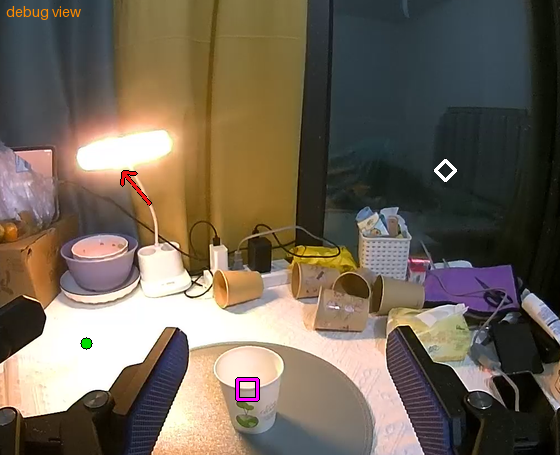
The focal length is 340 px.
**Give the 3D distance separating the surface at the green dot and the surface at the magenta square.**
32.6 cm.

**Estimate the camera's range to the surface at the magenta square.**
30.2 cm.

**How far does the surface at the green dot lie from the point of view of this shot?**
46.3 cm.

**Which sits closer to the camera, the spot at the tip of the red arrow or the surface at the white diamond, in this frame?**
The spot at the tip of the red arrow.

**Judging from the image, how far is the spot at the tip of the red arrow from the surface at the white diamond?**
80.8 cm.

